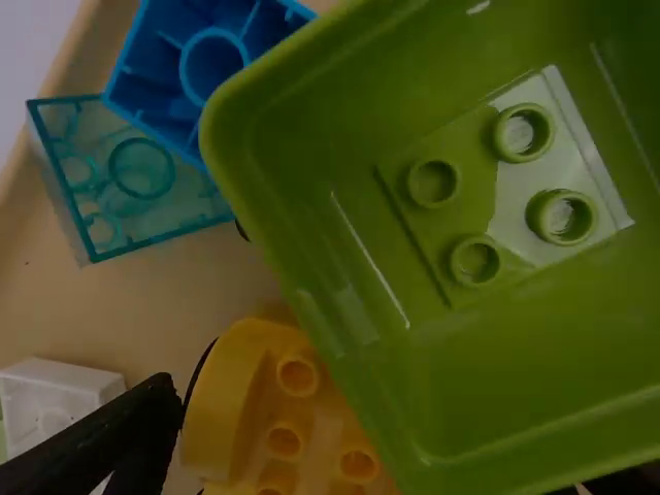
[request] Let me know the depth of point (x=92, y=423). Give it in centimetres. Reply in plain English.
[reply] Depth: 6.8 centimeters.
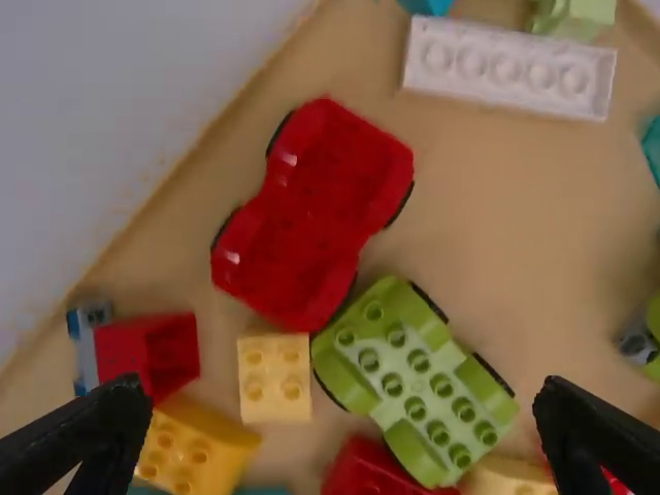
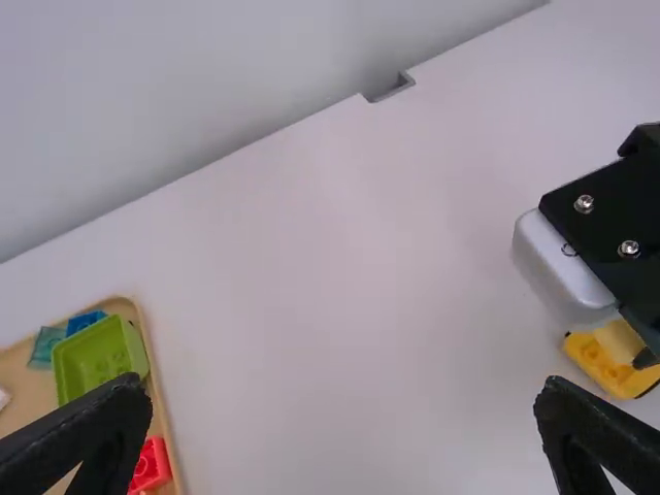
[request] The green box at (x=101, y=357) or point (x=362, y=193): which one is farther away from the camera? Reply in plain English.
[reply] I think point (x=362, y=193).
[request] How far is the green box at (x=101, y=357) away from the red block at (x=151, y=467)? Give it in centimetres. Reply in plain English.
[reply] approx 11.1 centimeters
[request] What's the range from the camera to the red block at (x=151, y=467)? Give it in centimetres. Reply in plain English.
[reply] It's roughly 29.8 centimeters from the lens.
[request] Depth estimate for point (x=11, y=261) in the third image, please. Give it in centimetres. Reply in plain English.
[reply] Estimated at 46.5 centimeters.
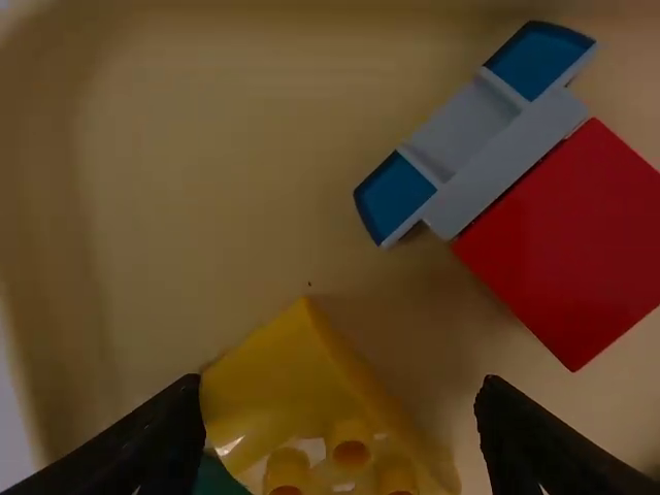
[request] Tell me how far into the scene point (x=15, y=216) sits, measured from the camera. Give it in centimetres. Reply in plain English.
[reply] Looks like 8.4 centimeters.
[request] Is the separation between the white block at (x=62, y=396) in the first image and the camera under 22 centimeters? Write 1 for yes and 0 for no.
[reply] 1
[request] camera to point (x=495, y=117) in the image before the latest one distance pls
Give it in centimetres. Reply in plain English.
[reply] Close to 45.3 centimeters.
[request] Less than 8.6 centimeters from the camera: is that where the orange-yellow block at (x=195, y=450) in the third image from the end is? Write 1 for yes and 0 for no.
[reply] 0
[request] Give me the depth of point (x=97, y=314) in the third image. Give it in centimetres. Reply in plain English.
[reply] Somewhere near 37.4 centimeters.
